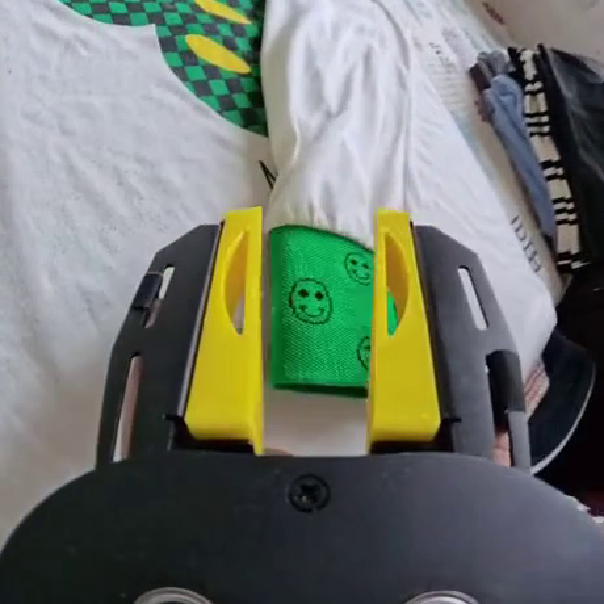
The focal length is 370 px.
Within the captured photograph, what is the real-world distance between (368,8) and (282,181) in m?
0.361

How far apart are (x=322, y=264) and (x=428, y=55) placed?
1.716 feet

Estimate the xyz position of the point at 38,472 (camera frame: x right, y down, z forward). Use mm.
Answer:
(-129, 93, 152)

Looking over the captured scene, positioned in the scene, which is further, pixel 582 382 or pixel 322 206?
pixel 582 382

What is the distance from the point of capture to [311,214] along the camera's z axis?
23.4 centimetres

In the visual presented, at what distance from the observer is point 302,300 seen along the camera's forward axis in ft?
0.708

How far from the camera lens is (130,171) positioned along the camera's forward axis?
0.660 ft

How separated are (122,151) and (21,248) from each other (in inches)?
3.36

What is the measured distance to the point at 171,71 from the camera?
0.225 meters

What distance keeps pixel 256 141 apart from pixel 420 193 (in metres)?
0.180

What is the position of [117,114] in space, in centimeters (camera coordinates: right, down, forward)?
(-12.2, -11.4, 20.0)

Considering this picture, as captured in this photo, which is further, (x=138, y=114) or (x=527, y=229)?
(x=527, y=229)

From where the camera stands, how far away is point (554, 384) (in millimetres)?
384

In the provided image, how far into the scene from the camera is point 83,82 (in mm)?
188

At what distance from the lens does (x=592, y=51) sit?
36.82 inches

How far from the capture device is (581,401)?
0.342 metres

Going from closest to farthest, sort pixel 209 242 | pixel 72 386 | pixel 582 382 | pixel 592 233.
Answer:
1. pixel 209 242
2. pixel 72 386
3. pixel 582 382
4. pixel 592 233

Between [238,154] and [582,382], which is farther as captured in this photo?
[582,382]

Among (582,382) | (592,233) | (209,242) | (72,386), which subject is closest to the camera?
(209,242)

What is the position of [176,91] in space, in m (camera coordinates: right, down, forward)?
(-0.093, -0.146, 0.225)

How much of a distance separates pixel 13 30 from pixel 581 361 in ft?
2.157

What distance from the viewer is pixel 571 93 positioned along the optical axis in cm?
48.7

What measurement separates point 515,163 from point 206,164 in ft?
1.973
